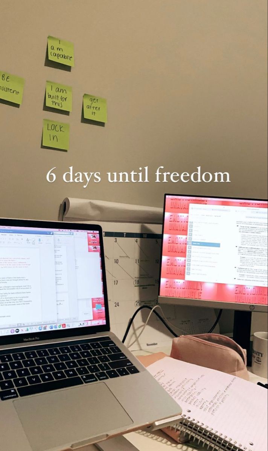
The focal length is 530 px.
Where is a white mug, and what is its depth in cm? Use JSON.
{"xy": [259, 354], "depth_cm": 133.3}
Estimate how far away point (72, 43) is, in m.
1.37
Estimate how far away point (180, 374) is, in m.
1.18
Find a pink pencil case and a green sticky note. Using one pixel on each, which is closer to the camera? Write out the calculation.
Pink pencil case: pixel (212, 352), depth ≈ 122.9 cm
Green sticky note: pixel (55, 134), depth ≈ 135.6 cm
Depths: 122.9 < 135.6
Closer: pink pencil case
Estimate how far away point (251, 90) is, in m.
1.73
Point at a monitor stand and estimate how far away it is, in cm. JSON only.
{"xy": [243, 332], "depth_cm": 143.8}
